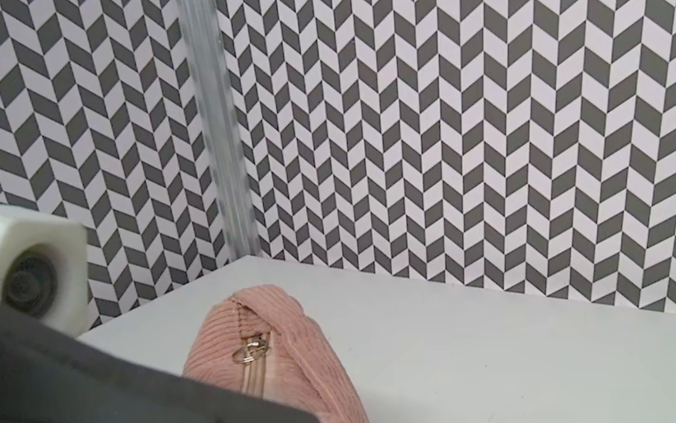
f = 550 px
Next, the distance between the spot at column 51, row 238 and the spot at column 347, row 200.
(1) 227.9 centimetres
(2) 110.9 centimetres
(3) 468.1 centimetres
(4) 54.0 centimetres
(4) 54.0 centimetres
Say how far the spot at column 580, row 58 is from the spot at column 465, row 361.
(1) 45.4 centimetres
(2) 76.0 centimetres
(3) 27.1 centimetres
(3) 27.1 centimetres
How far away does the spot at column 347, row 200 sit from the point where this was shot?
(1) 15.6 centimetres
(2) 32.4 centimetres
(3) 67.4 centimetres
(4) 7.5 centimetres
(3) 67.4 centimetres
